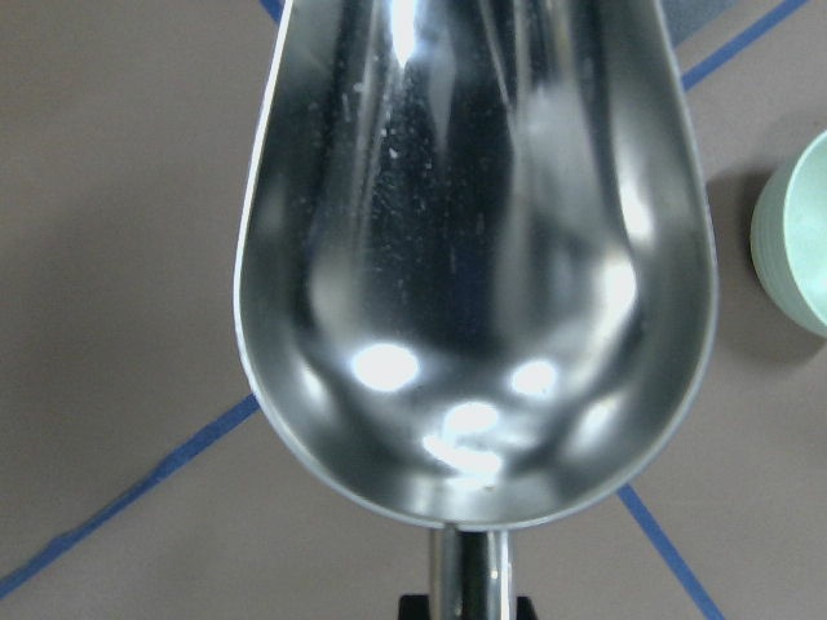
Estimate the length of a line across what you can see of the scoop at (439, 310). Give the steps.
Physical size ≈ 11.2 cm
Edge pixels: (235, 310), (713, 310)
Size in the image = 713 - 235 = 478 px
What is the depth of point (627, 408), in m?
0.128
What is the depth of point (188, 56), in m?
0.323
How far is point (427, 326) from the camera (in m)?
0.159
